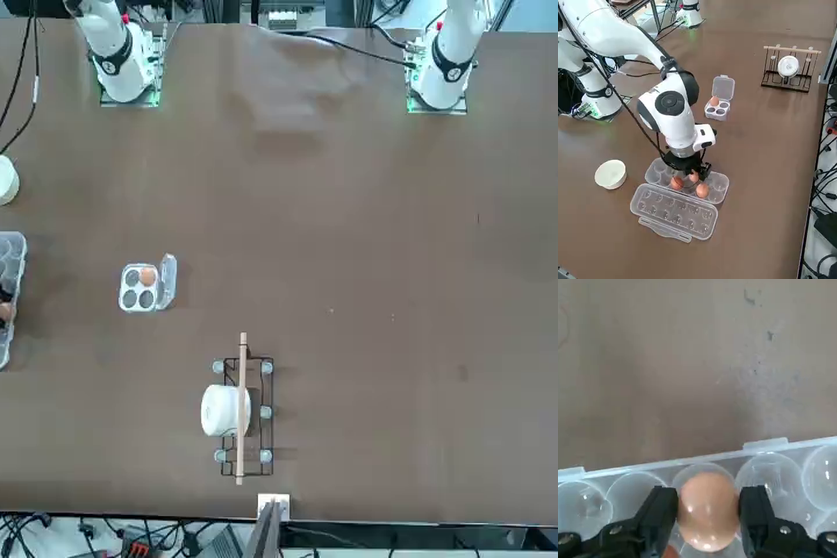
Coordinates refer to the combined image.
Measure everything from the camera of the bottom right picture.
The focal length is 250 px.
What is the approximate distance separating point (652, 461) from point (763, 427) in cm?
9.7

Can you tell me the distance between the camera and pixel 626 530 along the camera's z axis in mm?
99

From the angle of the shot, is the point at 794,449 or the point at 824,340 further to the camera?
the point at 824,340

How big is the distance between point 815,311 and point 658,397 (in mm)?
145

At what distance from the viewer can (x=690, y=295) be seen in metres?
0.204

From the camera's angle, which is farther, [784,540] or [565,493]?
[565,493]

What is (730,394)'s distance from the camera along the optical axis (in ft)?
0.658

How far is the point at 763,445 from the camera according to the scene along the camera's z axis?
0.163 meters

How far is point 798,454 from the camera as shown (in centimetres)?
16.7

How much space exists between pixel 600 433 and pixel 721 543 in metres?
0.141

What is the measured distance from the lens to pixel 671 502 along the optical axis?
0.122 meters

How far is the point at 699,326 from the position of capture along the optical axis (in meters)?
0.203

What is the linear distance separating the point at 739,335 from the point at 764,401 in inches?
2.27

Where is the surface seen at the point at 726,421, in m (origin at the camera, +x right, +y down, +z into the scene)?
(0.024, 0.002, 0.202)

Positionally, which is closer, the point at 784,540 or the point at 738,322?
the point at 784,540

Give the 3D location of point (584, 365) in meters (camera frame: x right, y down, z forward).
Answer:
(-0.094, -0.044, 0.218)

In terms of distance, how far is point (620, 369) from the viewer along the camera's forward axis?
0.701 feet
